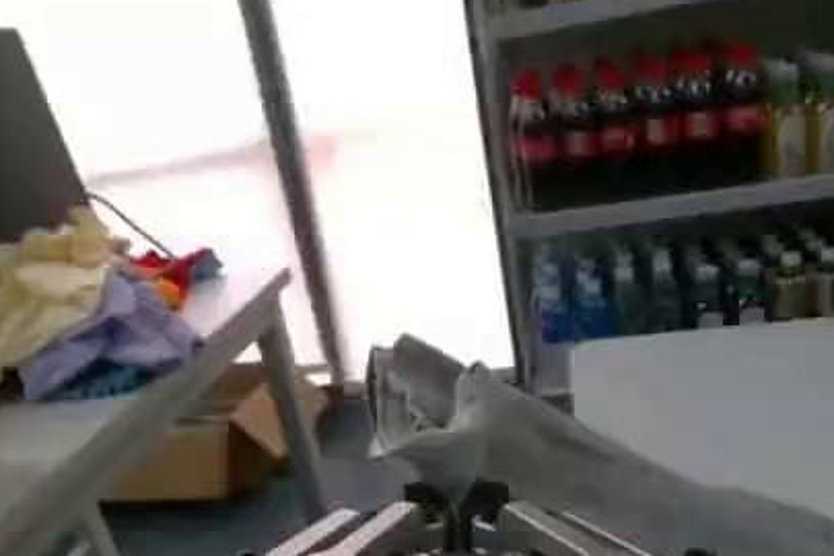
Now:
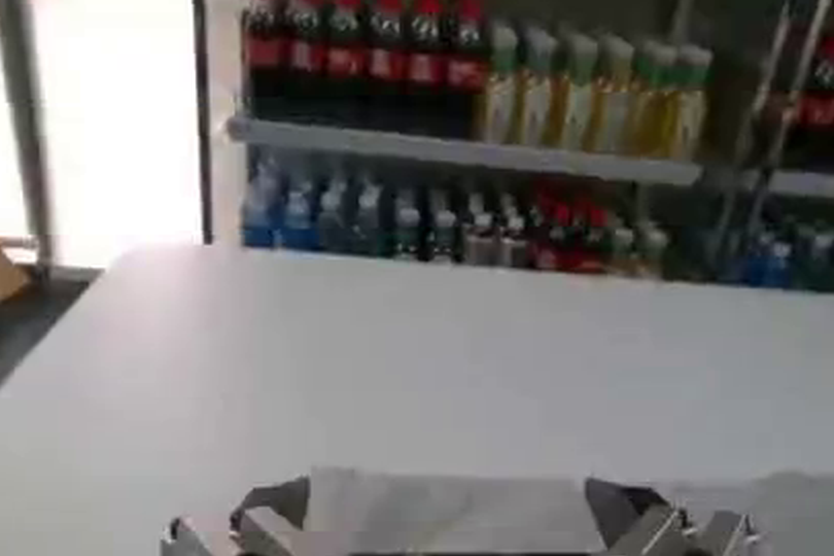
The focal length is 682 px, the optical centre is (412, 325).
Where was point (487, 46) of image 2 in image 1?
[764, 84]
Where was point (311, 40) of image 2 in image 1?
[584, 127]
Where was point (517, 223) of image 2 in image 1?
[832, 255]
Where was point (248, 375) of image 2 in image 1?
[794, 457]
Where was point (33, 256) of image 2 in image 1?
[330, 377]
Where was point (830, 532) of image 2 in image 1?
out of view
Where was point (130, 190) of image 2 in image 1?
[404, 302]
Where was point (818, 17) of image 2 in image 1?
out of view
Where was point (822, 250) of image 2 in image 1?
out of view
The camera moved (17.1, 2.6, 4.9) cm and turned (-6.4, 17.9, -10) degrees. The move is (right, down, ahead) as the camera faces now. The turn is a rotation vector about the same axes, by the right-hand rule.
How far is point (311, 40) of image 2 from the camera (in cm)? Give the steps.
In image 1: (584, 127)
Lens distortion: small
Corrected for the turn = (584, 127) rotated by (6.4, -17.9, 10) degrees = (409, 65)
Shift in x = 409 - 311 = 98 px
Pixels from centre = 409 - 412 = -3 px
Depth = (focal length * move right - pixels from centre * move ahead) / shift = (682 * 17.1 - (-3) * 4.9) / 98 = (11662.2 - (-14.7)) / 98 = 11676.9 / 98 = 119.2 cm
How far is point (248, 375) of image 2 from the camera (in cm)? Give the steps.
In image 1: (794, 457)
Lens distortion: small
Corrected for the turn = (794, 457) rotated by (6.4, -17.9, 10) degrees = (528, 408)
Shift in x = 528 - 248 = 280 px
Pixels from centre = 528 - 412 = 116 px
Depth = (focal length * move right - pixels from centre * move ahead) / shift = (682 * 17.1 - 116 * 4.9) / 280 = (11662.2 - 568.4) / 280 = 11093.8 / 280 = 39.6 cm
